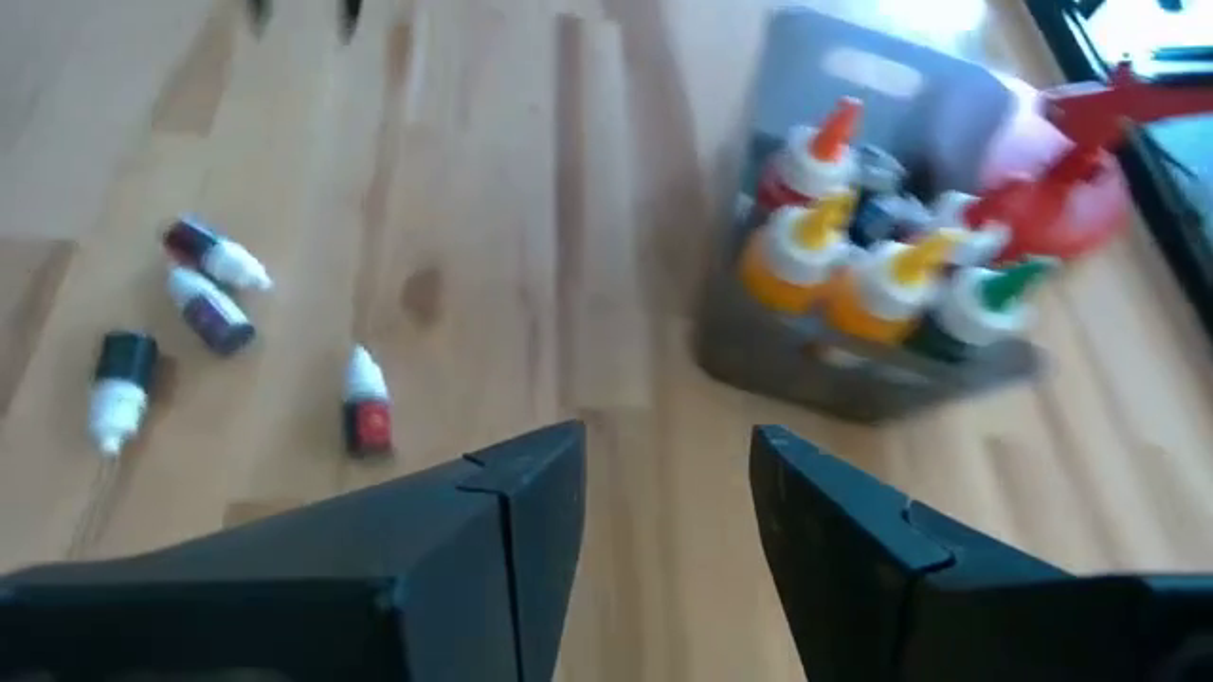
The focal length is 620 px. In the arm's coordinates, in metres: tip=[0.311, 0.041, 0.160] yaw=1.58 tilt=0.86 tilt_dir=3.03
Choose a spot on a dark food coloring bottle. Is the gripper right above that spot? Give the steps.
Dark food coloring bottle: pixel (124, 376)
Where the gripper would land: (586, 577)
Error right in the picture: about -0.188 m
Error up in the picture: about 0.069 m
Picture right, in the arm's axes = (cos(yaw), sin(yaw)) = (cos(1.58), sin(1.58)) = (-0.009, 1.000)
Picture up, in the arm's axes = (-sin(yaw), cos(yaw)) = (-1.000, -0.009)
Move = error right * picture right + error up * picture up = -0.188 * (-0.009, 1.000) + 0.069 * (-1.000, -0.009) = (-0.067, -0.189) m
Target = tip + move = (0.311, 0.041) + (-0.067, -0.189) = (0.244, -0.148) m
Distance to move = sqrt((-0.067)^2 + (-0.189)^2) = 0.201 m
Lined up (within 0.02 m)? 0.201 >= 0.02, so no
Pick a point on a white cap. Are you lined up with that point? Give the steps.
White cap: pixel (819, 179)
Where the gripper would land: (586, 577)
Error right in the picture: about 0.081 m
Error up in the picture: about 0.139 m
Picture right, in the arm's axes = (cos(yaw), sin(yaw)) = (cos(1.58), sin(1.58)) = (-0.009, 1.000)
Picture up, in the arm's axes = (-sin(yaw), cos(yaw)) = (-1.000, -0.009)
Move = error right * picture right + error up * picture up = 0.081 * (-0.009, 1.000) + 0.139 * (-1.000, -0.009) = (-0.140, 0.080) m
Target = tip + move = (0.311, 0.041) + (-0.140, 0.080) = (0.171, 0.121) m
Distance to move = sqrt((-0.140)^2 + 0.080^2) = 0.161 m
Lined up (within 0.02 m)? 0.161 >= 0.02, so no
